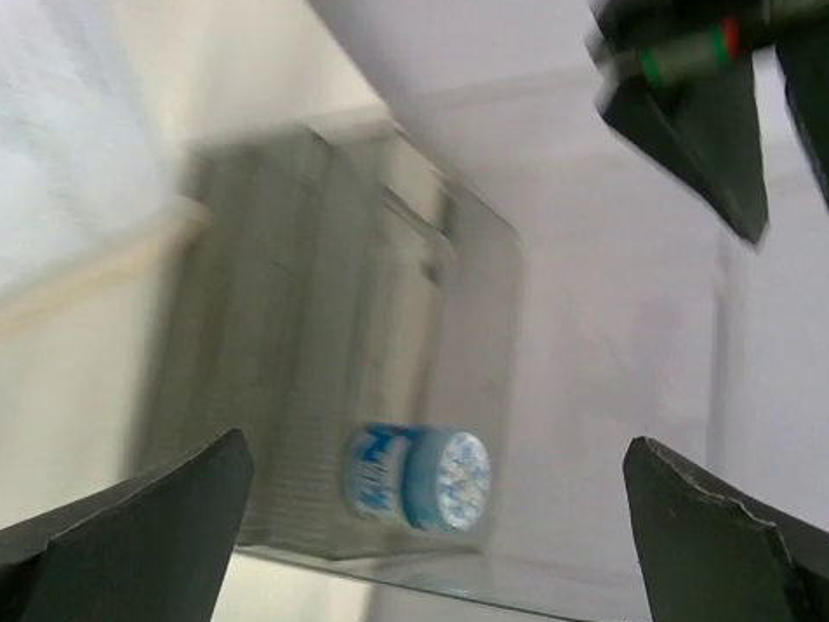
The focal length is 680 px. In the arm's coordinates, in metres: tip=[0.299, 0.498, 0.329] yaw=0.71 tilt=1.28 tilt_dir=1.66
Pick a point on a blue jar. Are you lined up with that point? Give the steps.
Blue jar: pixel (419, 478)
Going straight down, the gripper lands: left of the image
Offset right in the image: about 0.246 m
Offset up in the image: about -0.047 m
Image right, in the arm's axes = (cos(yaw), sin(yaw)) = (cos(0.71), sin(0.71)) = (0.758, 0.652)
Image up, in the arm's axes = (-sin(yaw), cos(yaw)) = (-0.652, 0.758)
Move = offset right * image right + offset up * image up = 0.246 * (0.758, 0.652) + (-0.047) * (-0.652, 0.758) = (0.217, 0.125) m
New position = tip + move = (0.299, 0.498) + (0.217, 0.125) = (0.516, 0.623) m
Distance to move = sqrt(0.217^2 + 0.125^2) = 0.250 m
Lined up (within 0.02 m)? 0.250 >= 0.02, so no
